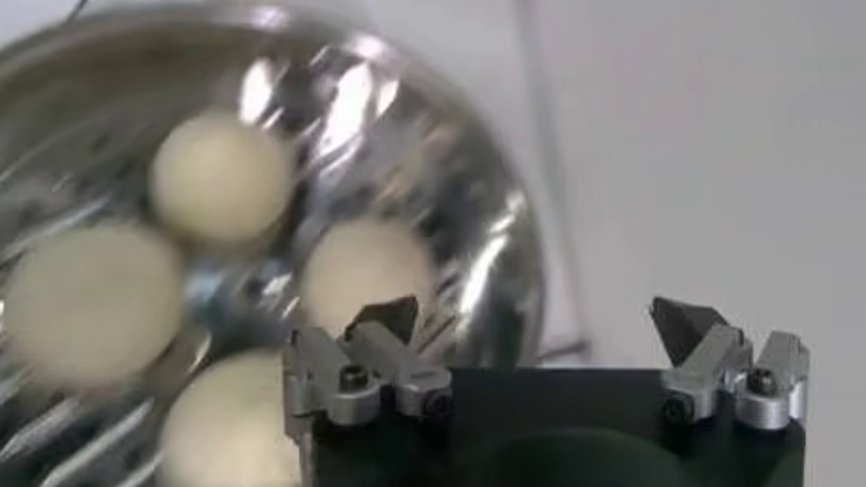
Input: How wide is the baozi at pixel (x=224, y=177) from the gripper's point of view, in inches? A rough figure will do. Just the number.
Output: 3
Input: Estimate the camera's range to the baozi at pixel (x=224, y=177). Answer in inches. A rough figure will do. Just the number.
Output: 13
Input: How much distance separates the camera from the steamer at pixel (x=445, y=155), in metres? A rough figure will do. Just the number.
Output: 0.40
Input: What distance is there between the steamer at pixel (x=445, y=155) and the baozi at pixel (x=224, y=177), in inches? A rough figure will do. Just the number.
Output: 5
